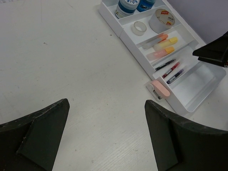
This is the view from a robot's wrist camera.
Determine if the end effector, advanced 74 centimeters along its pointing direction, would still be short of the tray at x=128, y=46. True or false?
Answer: false
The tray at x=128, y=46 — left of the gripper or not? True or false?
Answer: false
